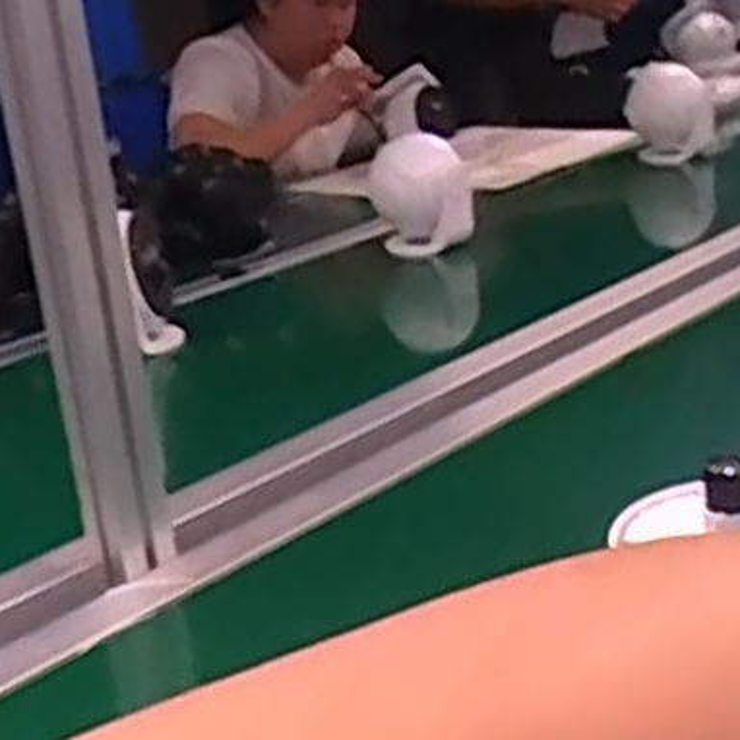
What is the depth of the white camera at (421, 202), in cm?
148.2
